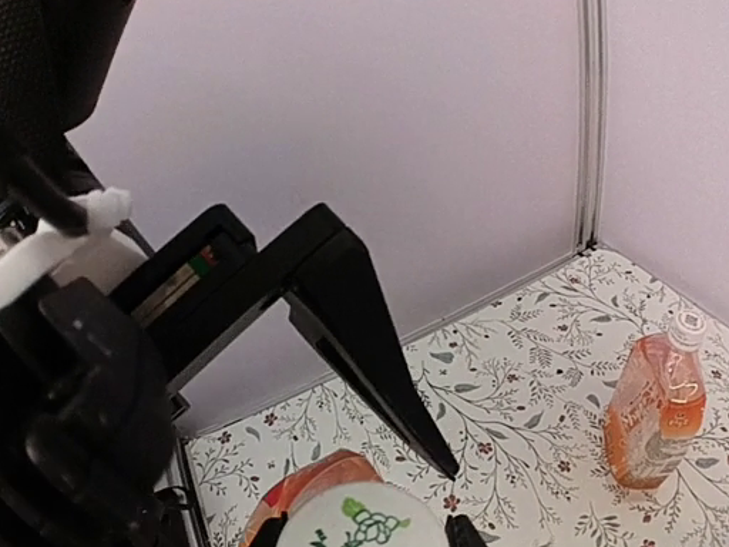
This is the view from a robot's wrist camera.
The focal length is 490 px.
Determine whether point [712, 308] is positioned farther from the camera than the slim bottle seen at [654, 412].

Yes

Which is nearer to the camera, would you say: the white cap seen at [686, 325] or point [564, 304]? Reply in plain English.

Weighing the white cap seen at [686, 325] against point [564, 304] for camera distance, the nearer is the white cap seen at [686, 325].

Give the depth of point [338, 76] relative to the camera. Use mm. Reply in plain English.

The estimated depth of point [338, 76] from the camera is 496 mm.

Less than 200 mm between the lens and point [548, 476]?

No

Need the closer of point [69, 63] and point [210, 185] to the camera. Reply in plain English.

In this photo, of point [69, 63] and point [210, 185], the one closer to the camera is point [69, 63].

